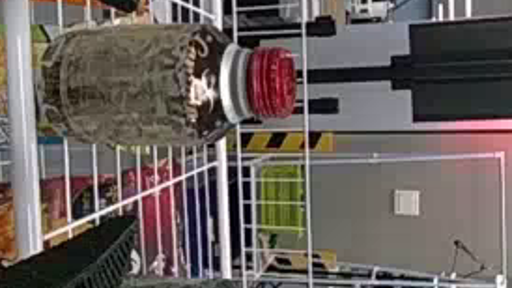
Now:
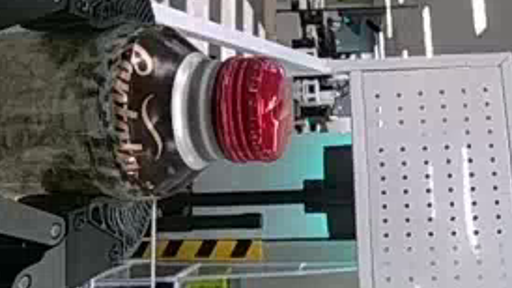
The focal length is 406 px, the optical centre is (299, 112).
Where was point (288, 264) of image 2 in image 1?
[360, 154]
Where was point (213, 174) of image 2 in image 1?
hidden
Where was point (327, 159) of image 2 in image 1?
[413, 37]
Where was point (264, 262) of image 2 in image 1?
[334, 153]
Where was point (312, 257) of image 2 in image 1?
[383, 149]
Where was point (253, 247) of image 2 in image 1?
[322, 139]
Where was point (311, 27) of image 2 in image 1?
out of view
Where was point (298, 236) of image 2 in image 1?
[368, 128]
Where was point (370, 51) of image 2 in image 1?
out of view
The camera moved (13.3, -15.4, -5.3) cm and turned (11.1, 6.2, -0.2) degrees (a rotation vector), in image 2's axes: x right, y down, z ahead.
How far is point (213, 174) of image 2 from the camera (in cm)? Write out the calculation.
Same point in image 1: hidden, so can't triangulate
Estimated depth ≈ 207.6 cm
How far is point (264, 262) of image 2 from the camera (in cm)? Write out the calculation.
Same point in image 1: (334, 153)
Lens distortion: small
Corrected for the turn = (334, 153) rotated by (-11.1, -6.2, 0.2) degrees = (290, 235)
Disparity in y = 235 - 262 = -27 px
Pixels from centre = 235 - 112 = 123 px
Depth = (focal length × move down - pixels from centre × move ahead) / disparity = (406 × (-15.4) - 123 × (-5.3)) / (-27) = (-6252.4 - (-651.9)) / (-27) = -5600.5 / (-27) = 207.4 cm
